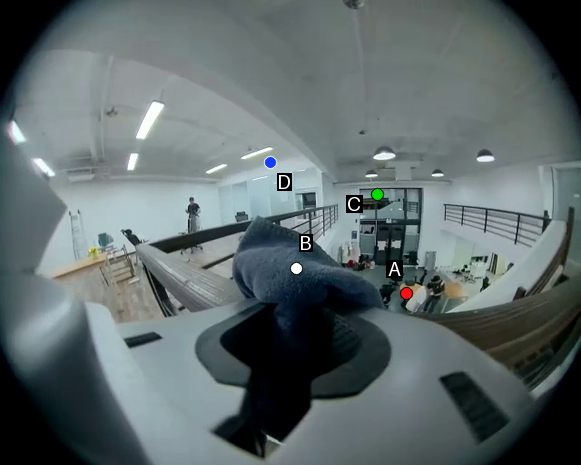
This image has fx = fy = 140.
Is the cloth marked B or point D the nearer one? cloth marked B
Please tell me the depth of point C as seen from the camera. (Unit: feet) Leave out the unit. 22.3
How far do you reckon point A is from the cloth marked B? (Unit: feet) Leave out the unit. 19.5
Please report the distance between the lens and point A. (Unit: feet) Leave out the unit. 12.3
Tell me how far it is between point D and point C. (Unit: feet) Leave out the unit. 19.4
